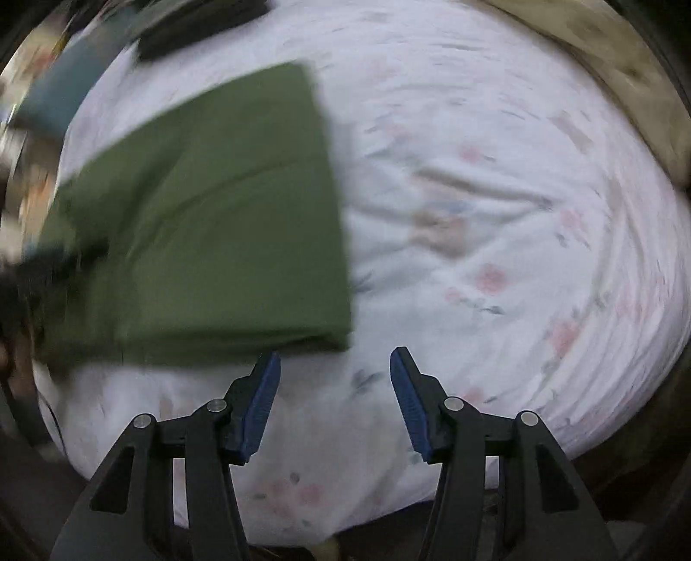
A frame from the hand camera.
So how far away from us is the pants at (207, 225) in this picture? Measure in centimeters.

15.8

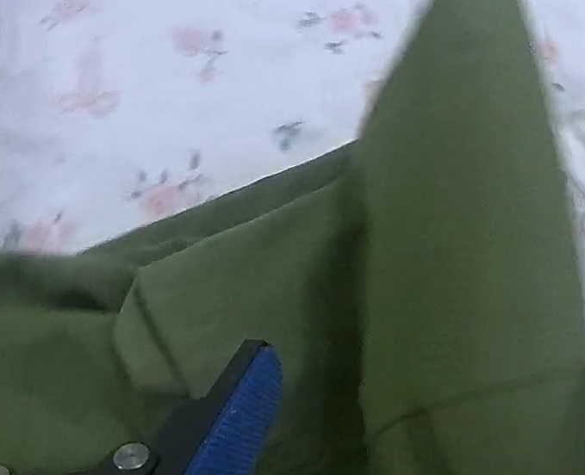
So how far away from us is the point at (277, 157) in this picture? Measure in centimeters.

32.9

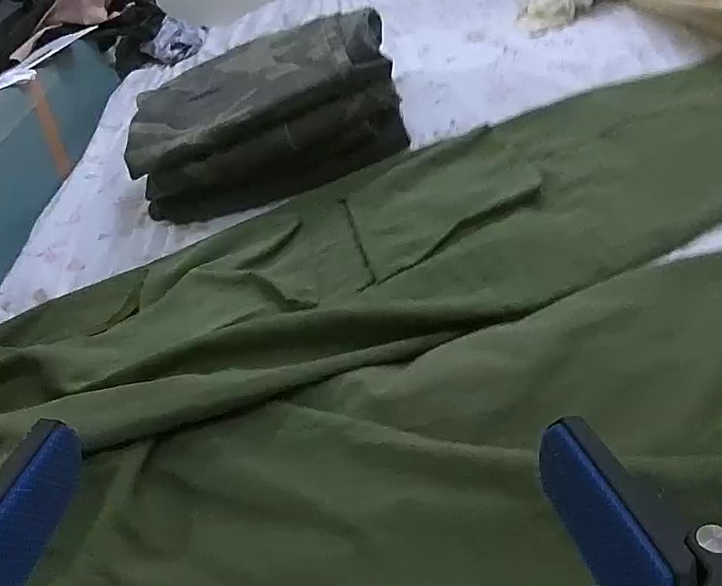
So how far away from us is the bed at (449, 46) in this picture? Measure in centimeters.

74.2

